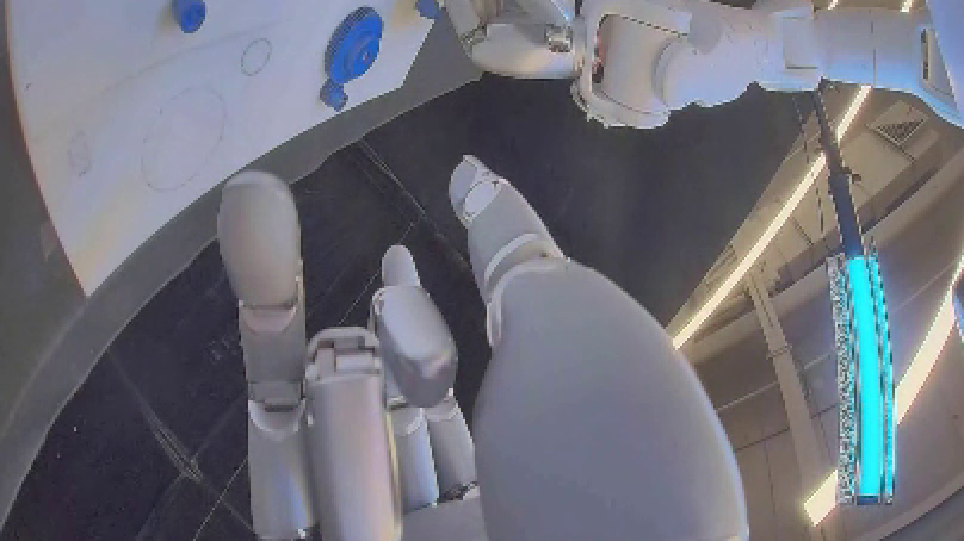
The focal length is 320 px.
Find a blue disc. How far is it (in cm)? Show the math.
Location: (354, 44)
Endpoints: (334, 85), (372, 10)
Apparent span = sqrt((372 - 334)**2 + (85 - 10)**2) = 84 px
Physical span ~ 6.1 cm
Distance = focal length * physical span / apparent span = 320 * 6.1 / 84 = 23.2 cm
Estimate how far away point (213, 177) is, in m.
0.180
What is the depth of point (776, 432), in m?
2.063
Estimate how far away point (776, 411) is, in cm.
207.2
